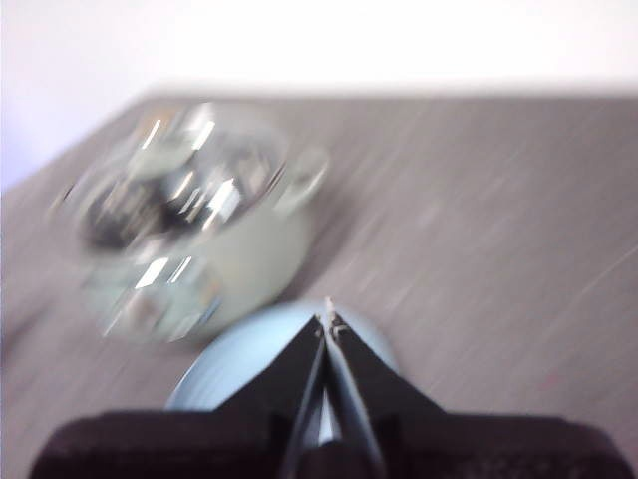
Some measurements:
What's the z-distance of the plate @ column 230, row 364 from the camera, in cm? Round it. Answer in JSON. -> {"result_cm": 44}
Which one is closer up, point column 348, row 437 or point column 463, row 119? Answer in JSON. -> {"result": "point column 348, row 437"}
Distance of point column 67, row 129 from the lens, in cm? Round it. Answer in JSON. -> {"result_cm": 112}
How far away does point column 89, row 99 sit from the point where this was shot, in cm? Round it. Answer in JSON. -> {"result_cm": 108}
If I'm looking through this camera, how far away is point column 540, row 281, in cm? Round it. Answer in JSON. -> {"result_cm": 46}
